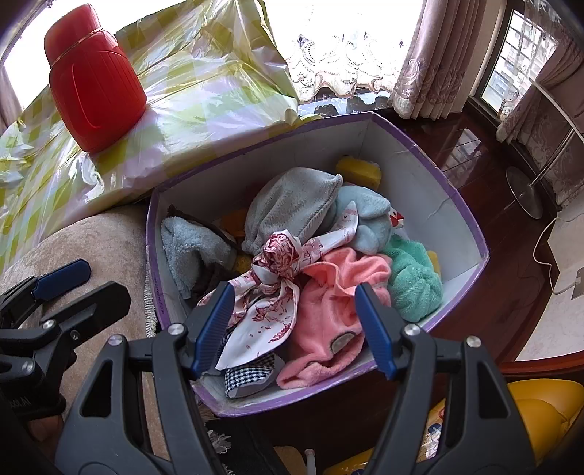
What's the depth of the teal towel at column 411, row 281 in this frame?
7.0 inches
So how far away from us is the purple-rimmed box at column 452, row 190 in this picture?
8.3 inches
Who's farther from the camera here, the point at column 298, row 59 or the grey pouch at column 292, row 204?
the point at column 298, row 59
Which one is closer to the lens, the light blue towel at column 186, row 248 or the checked cloth at column 252, row 368, in this image?
the checked cloth
What depth would a depth sensor at the camera report for the red-and-white printed scarf at column 277, row 288?
7.4 inches
If I'm looking through this camera, how far away is the point at column 434, row 311?
6.8 inches
